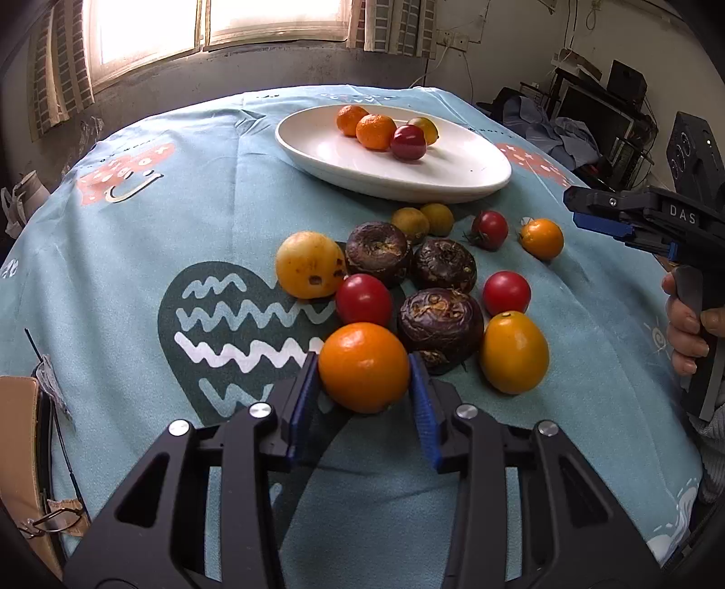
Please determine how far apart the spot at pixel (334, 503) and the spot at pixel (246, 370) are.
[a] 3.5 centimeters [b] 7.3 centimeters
b
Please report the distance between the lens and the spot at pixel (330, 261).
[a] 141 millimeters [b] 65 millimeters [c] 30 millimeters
a
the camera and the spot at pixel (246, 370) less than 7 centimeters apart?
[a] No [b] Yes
a
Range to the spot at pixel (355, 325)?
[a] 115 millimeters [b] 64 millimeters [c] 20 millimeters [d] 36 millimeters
a
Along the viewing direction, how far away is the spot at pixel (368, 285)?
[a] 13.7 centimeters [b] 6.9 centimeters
a
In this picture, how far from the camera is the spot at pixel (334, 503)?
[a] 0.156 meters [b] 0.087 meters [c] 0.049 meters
b
